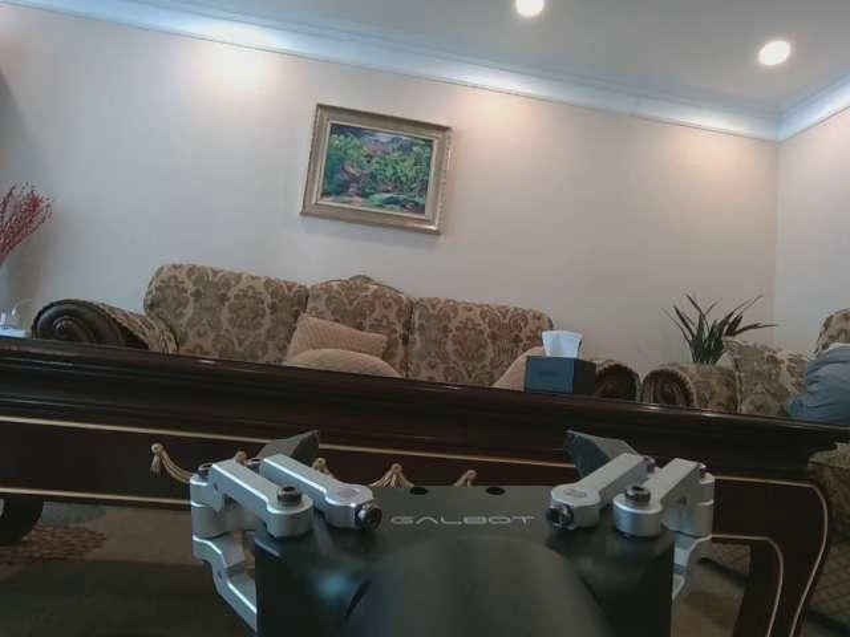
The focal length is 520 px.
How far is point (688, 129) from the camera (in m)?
3.337
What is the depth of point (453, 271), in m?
3.004
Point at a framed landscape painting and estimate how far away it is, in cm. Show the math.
Position in the image: (375, 167)
Edge pixels: (309, 158), (445, 178)
Span in the image = √((445 - 309)² + (178 - 158)²) = 137 px
Actual span ≈ 78.4 cm
Distance = focal length × actual span / span in the image = 520 × 78.4 / 137 = 297.6 cm
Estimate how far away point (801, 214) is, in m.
3.174
